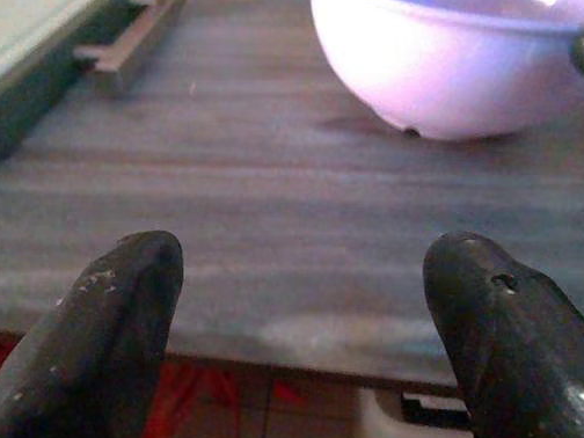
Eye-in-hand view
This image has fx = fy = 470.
> How far away does the bowl at (455, 45) sit from the point where this was shot?
The camera sees the bowl at (455, 45) at a depth of 15.7 cm.
> I want the one farther from the camera, pixel (287, 409) or pixel (78, 284).
Between pixel (287, 409) and pixel (78, 284), the one lying at greater depth is pixel (287, 409).
> Who is nearer to the camera, pixel (189, 20) or pixel (502, 14)?
Pixel (189, 20) and pixel (502, 14) differ in depth, and the closer of them is pixel (502, 14).
> Estimate the camera's range to pixel (315, 198).
Looking through the camera, pixel (315, 198) is about 17.4 cm away.
> How far is pixel (78, 284) located from the bowl at (455, 45)?
Pixel (78, 284) and the bowl at (455, 45) sit about 14.0 cm from each other.
> How far away from the viewer does pixel (294, 63) sit?
The camera is separated from pixel (294, 63) by 26.1 cm.
> How much is the distance from pixel (202, 51) to pixel (189, 20)?
In the real scene, pixel (202, 51) and pixel (189, 20) are separated by 4.9 cm, point to point.
> What's the range from the camera to pixel (202, 51)?
The camera is separated from pixel (202, 51) by 26.6 cm.
